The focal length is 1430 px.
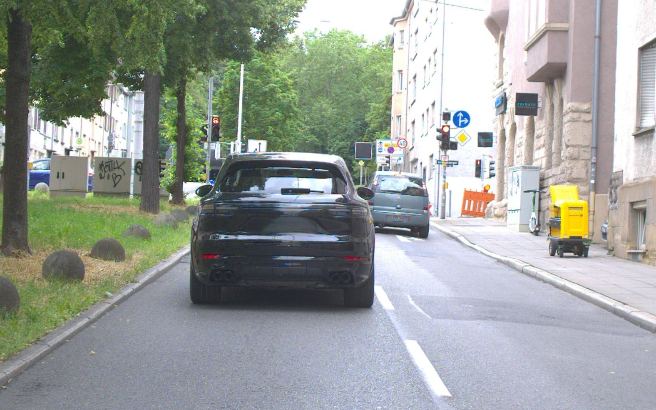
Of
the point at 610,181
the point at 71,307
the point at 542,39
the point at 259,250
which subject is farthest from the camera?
the point at 542,39

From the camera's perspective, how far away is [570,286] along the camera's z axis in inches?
853

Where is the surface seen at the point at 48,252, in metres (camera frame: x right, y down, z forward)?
(-3.66, 0.62, 18.68)

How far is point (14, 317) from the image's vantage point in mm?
12093

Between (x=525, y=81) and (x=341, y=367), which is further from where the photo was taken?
(x=525, y=81)

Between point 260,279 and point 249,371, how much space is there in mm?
3897

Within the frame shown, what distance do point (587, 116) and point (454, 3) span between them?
37354 millimetres

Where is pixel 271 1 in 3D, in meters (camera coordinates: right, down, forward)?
(-1.31, -4.63, 32.61)

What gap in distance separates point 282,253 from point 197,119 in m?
27.4

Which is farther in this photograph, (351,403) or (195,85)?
(195,85)

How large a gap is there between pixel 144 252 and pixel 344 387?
38.0ft

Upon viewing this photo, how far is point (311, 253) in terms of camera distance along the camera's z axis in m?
14.3

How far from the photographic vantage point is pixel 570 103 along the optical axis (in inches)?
1453

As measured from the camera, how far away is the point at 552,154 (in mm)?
39476

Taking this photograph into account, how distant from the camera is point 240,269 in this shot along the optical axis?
14389 millimetres

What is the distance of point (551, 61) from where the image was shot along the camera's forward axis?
3688 cm

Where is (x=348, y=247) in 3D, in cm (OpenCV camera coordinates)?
(20, 43, 1442)

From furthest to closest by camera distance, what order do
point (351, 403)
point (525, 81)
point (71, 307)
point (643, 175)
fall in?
point (525, 81)
point (643, 175)
point (71, 307)
point (351, 403)

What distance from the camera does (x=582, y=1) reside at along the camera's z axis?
35493 millimetres

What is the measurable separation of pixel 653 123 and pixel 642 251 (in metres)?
2.47

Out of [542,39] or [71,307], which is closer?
[71,307]

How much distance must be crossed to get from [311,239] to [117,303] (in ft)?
7.08

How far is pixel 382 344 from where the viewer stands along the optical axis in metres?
12.3
